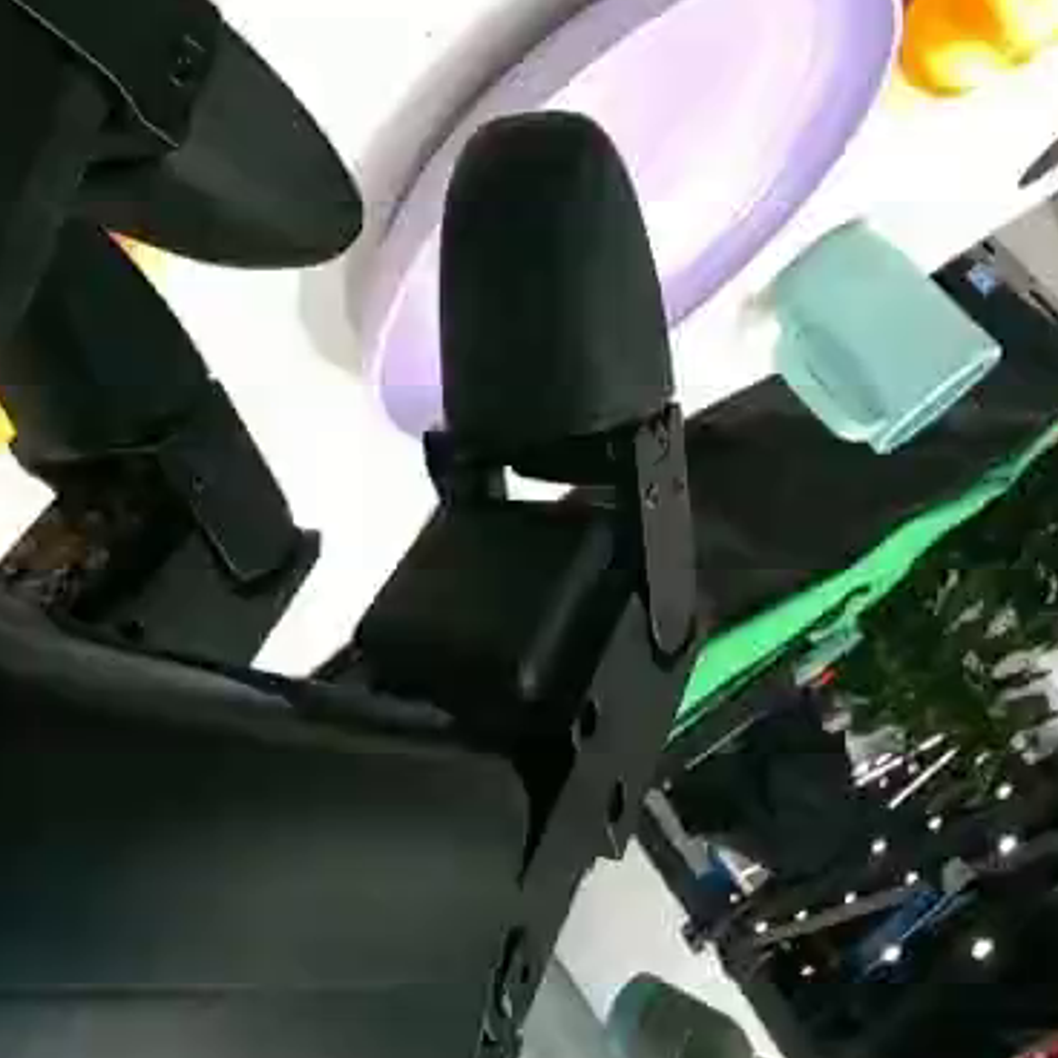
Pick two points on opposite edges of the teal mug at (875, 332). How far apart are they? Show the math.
True size ≈ 8.6 cm
Opposite edges: (804, 404), (930, 278)
Size in the image = √((930 − 804)² + (404 − 278)²) = 178 px
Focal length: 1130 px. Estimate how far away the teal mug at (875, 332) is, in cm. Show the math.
Distance from the camera = focal length × true size / size in the image = 1130 × 8.6 / 178 = 54.6 cm
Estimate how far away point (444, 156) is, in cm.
26.9
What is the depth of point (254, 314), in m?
0.282
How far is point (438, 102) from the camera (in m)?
0.264
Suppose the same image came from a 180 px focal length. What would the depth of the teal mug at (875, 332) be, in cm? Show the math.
Distance from the camera = focal length × true size / size in the image = 180 × 8.6 / 178 = 8.7 cm
